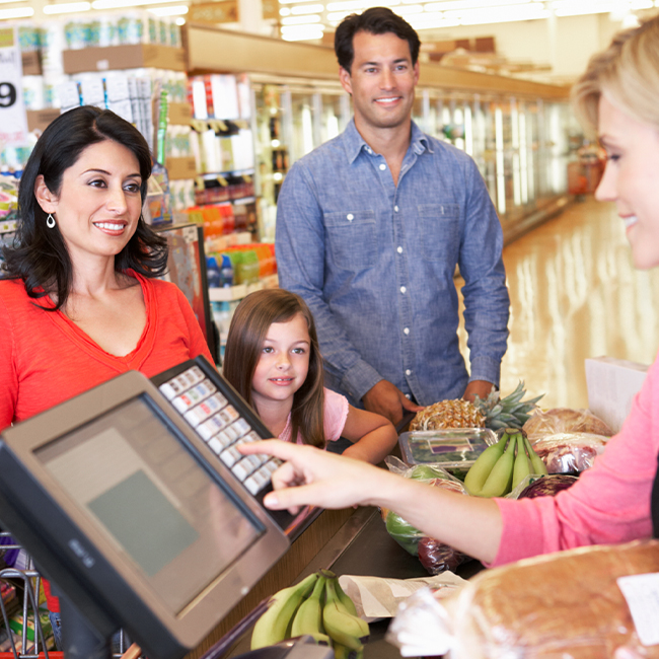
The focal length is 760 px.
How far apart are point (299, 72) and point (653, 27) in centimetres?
563

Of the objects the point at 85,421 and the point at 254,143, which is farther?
the point at 254,143

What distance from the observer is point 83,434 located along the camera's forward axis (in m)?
0.72

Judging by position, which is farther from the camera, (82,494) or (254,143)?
(254,143)

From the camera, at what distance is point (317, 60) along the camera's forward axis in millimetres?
6527

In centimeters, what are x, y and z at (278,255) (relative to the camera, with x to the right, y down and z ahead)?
(-18, -26, 264)

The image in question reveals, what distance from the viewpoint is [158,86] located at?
122 inches

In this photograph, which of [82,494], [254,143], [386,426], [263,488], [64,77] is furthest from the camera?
[254,143]

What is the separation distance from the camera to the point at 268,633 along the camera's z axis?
41.8 inches

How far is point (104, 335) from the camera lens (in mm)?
1717

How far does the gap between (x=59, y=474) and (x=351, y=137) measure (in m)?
2.16

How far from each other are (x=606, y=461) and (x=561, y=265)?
9389mm

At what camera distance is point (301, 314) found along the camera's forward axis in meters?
2.03

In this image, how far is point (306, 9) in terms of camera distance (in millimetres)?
13422

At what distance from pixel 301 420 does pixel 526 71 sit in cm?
1712

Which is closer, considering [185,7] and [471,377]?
[471,377]

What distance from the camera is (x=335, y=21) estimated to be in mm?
14477

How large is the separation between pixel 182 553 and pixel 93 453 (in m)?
0.13

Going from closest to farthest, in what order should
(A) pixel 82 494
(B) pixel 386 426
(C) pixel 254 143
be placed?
(A) pixel 82 494 < (B) pixel 386 426 < (C) pixel 254 143

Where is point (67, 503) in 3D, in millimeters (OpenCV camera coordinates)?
(-229, 152, 661)

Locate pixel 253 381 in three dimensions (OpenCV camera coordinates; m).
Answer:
(-0.20, 0.14, 1.98)

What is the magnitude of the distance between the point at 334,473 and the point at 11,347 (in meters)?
0.93

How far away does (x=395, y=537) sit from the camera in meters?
1.44
